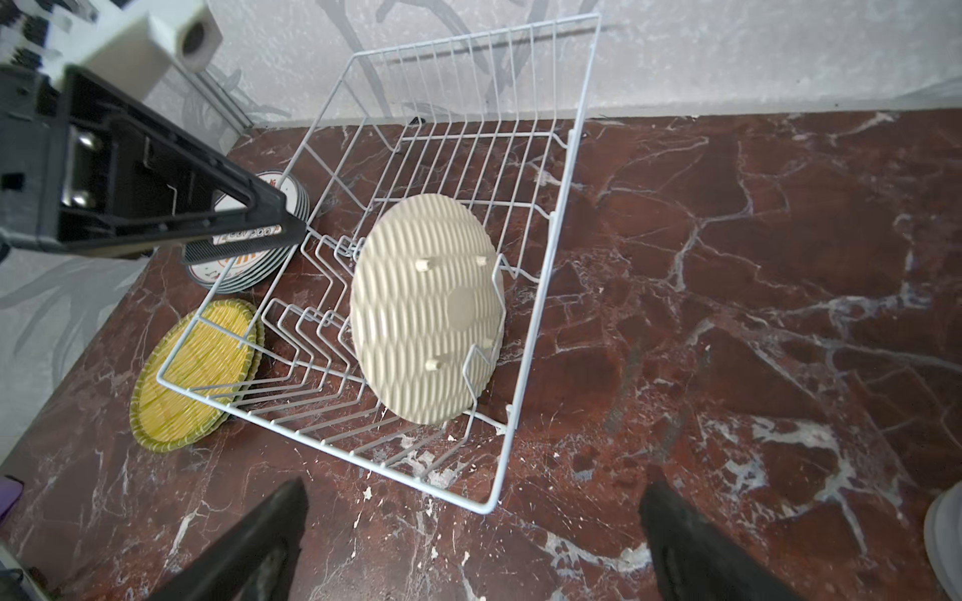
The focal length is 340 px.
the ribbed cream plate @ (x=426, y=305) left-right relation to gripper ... left
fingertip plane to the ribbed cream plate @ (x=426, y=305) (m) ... 0.16
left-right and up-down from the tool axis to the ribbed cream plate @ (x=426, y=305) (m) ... left: 0.04 and down: 0.03
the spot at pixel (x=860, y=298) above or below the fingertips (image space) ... above
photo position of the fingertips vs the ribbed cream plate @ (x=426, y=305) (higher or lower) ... lower
